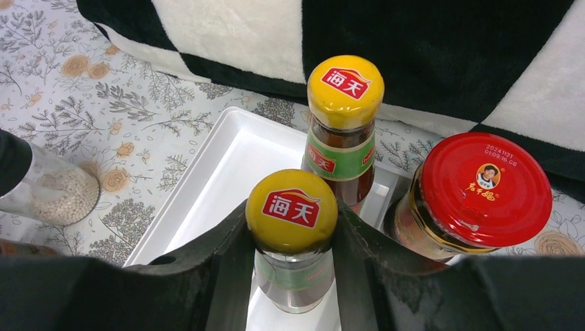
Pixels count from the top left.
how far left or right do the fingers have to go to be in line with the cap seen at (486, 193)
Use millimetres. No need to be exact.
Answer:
102 mm to the right
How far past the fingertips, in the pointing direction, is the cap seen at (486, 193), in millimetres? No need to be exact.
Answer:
9 mm
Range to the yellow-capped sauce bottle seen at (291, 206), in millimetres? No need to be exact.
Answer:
105 mm
